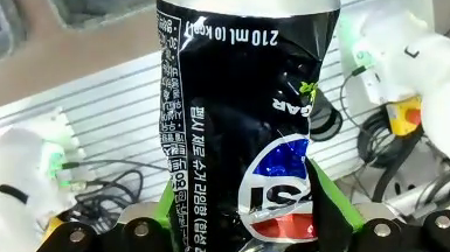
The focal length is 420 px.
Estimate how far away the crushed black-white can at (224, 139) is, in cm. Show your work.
Real size ≈ 4.3 cm
Edge pixels: (160, 139), (309, 139)
Size in the image = 309 − 160 = 149 px
Depth = focal length × real size / size in the image = 420 × 4.3 / 149 = 12.1 cm
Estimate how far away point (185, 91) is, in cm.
11.2
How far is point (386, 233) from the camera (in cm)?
10.2
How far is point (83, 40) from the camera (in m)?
0.621
